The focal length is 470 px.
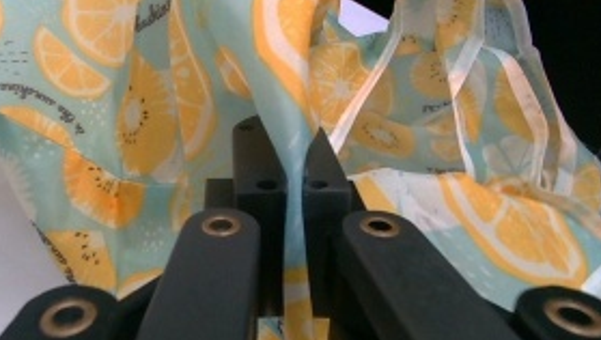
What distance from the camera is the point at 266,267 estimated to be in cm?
9.1

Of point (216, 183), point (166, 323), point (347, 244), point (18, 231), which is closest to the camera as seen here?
point (166, 323)

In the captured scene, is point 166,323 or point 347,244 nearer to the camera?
point 166,323

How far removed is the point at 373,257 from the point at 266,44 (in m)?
0.054

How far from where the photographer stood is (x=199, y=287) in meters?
0.063

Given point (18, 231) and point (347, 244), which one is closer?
point (347, 244)

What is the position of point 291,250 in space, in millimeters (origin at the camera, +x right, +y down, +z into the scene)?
(-2, 16, 91)

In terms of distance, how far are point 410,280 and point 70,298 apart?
0.155ft

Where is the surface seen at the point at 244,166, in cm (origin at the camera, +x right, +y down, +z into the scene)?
(-1.2, -0.1, 9.5)

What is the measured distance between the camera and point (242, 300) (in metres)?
0.062

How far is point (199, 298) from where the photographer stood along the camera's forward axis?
0.061 meters

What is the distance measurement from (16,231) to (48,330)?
0.703 ft

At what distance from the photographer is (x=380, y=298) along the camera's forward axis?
66mm

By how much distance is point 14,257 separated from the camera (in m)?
0.225

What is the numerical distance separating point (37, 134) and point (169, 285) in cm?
16.0

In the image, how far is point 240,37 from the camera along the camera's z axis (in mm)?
107

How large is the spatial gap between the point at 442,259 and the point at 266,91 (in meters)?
0.051

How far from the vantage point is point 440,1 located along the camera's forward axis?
218mm

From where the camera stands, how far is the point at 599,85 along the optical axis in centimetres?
105.0

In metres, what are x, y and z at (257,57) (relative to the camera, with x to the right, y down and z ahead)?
(-0.010, -0.025, 0.102)

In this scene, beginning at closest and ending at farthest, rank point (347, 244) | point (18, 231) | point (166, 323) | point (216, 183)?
point (166, 323) < point (347, 244) < point (216, 183) < point (18, 231)
